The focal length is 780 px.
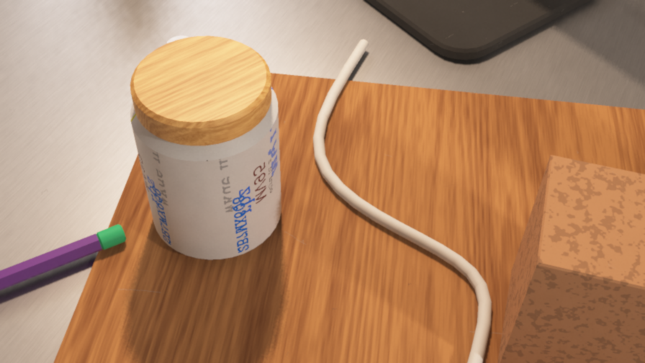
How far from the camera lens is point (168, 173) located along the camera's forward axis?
0.37 m

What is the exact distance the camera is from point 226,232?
1.298 feet

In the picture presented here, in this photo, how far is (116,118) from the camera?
49.3 centimetres

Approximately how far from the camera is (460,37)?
539 millimetres

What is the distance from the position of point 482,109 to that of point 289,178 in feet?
0.45

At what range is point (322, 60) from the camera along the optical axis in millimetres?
535

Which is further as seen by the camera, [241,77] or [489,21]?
[489,21]

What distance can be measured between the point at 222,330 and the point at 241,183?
0.08m

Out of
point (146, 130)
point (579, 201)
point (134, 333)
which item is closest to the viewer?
point (579, 201)

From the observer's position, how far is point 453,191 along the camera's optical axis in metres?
0.45

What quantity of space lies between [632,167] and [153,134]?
0.29 metres

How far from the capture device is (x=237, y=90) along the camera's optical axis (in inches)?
14.09

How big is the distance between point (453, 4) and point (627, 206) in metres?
0.28

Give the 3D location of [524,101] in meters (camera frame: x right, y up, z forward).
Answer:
(0.132, 0.052, 0.507)

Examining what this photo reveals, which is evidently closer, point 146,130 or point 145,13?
point 146,130

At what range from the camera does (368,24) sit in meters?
0.56

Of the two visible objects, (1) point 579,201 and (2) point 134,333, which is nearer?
(1) point 579,201

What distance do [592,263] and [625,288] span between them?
0.01 metres

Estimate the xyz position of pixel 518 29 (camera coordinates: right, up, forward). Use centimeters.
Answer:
(13.8, 10.7, 54.8)

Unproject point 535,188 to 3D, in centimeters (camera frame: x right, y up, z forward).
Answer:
(12.5, -0.4, 45.7)

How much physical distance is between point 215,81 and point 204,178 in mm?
46

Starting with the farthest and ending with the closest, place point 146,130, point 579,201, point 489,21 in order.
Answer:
point 489,21
point 146,130
point 579,201

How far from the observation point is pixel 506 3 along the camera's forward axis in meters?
0.57
